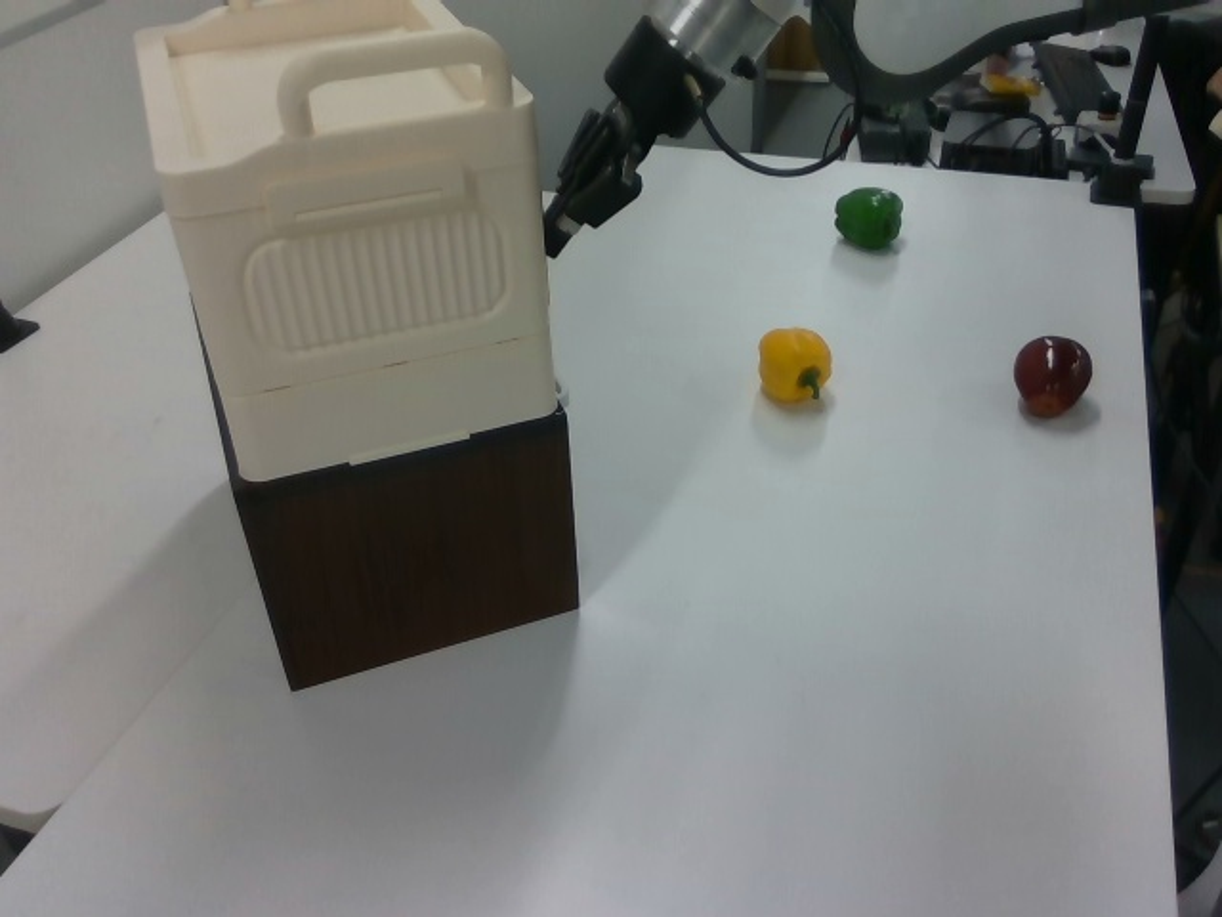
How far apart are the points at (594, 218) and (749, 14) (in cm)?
17.8
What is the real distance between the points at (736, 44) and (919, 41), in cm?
14.2
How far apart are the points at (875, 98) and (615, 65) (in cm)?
19.5
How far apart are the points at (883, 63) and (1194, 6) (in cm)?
20.2
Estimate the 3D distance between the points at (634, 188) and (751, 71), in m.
0.112
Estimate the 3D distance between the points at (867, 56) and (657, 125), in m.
0.171
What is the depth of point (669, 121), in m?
0.820
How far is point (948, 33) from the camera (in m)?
0.690
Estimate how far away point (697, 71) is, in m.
0.845
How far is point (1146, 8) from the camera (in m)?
0.699
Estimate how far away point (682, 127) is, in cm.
82.9
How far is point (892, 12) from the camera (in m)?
0.683
